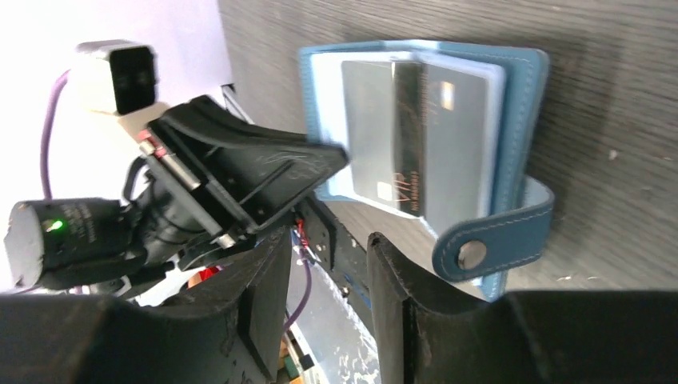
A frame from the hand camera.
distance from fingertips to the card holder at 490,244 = 6.6 cm
